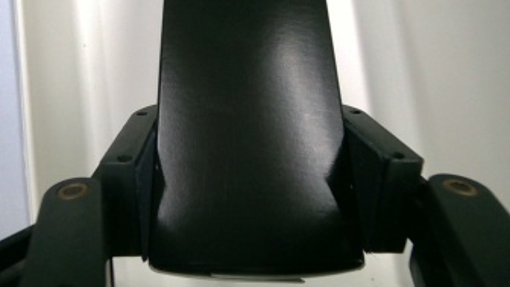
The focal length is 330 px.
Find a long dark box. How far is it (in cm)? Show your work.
Location: (248, 217)
Edge pixels: (160, 98), (339, 98)
Apparent size = 339 − 160 = 179 px
Actual size ≈ 4.7 cm
Depth = focal length × actual size ÷ apparent size = 330 × 4.7 ÷ 179 = 8.7 cm
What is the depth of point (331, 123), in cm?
8.5
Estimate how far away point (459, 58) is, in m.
0.180
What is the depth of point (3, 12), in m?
0.166
